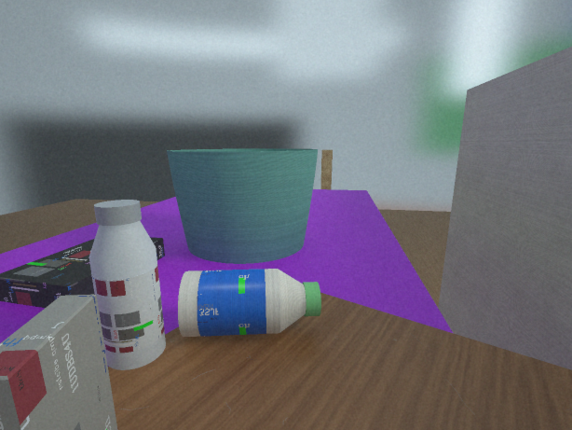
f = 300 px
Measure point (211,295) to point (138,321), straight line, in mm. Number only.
56
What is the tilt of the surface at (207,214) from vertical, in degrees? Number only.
8
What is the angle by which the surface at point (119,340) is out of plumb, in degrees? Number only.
0
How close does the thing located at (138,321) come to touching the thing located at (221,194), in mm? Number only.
161
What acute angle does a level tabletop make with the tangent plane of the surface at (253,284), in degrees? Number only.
33
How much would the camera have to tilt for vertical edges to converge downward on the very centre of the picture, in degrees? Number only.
77
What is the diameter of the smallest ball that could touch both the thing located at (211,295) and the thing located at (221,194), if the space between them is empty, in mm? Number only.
128
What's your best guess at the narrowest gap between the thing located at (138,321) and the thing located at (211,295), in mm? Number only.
14
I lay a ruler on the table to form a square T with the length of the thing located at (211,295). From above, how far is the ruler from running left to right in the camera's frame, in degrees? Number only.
85
